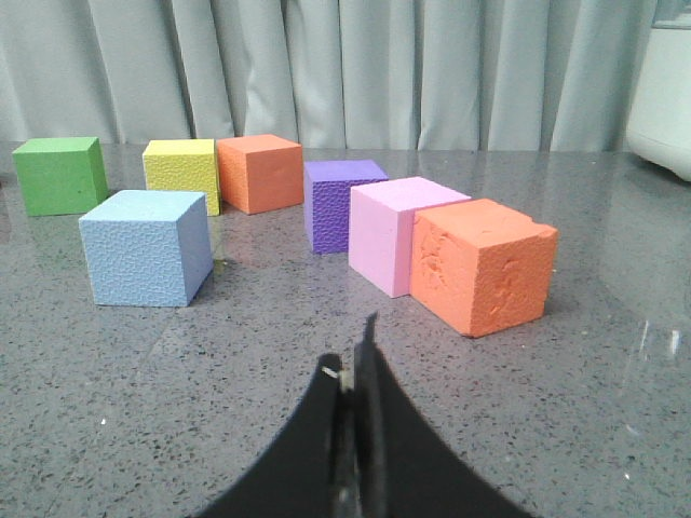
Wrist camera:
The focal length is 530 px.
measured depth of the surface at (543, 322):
13 in
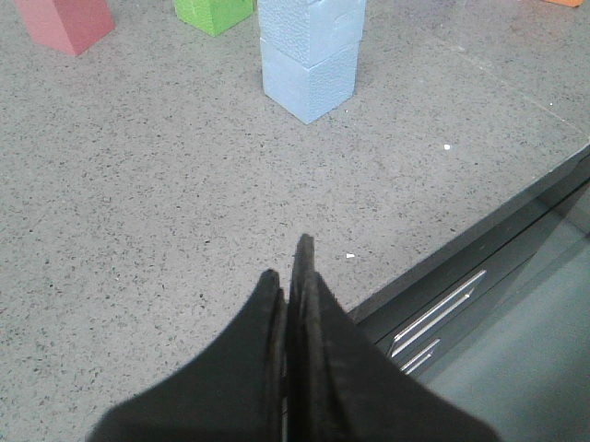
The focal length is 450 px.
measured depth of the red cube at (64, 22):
17 in
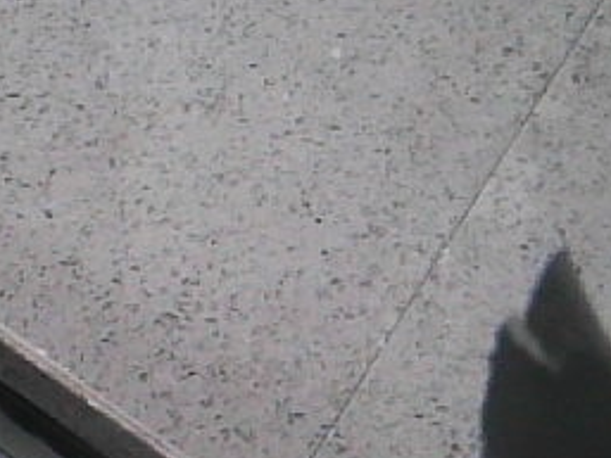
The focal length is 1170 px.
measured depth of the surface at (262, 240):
14 in
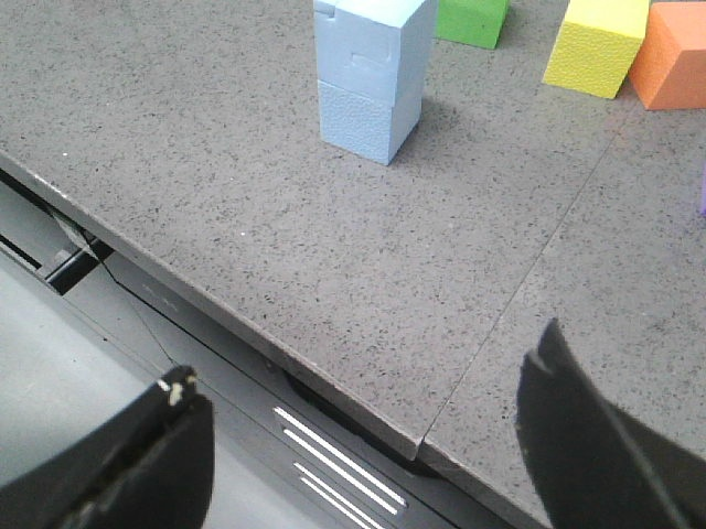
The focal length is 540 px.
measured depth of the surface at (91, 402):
45 in
